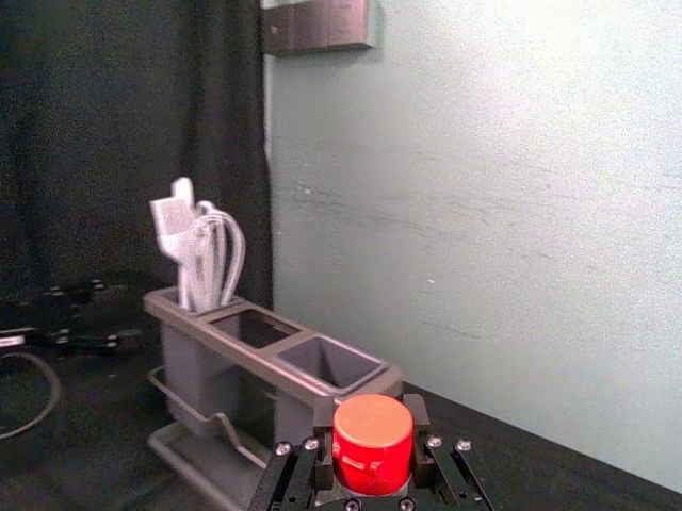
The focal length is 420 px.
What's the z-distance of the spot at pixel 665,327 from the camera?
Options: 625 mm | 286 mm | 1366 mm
625 mm
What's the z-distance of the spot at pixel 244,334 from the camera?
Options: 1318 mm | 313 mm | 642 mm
313 mm
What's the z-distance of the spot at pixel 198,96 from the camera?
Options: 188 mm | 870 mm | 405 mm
870 mm
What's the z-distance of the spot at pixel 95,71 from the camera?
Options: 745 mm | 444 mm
745 mm
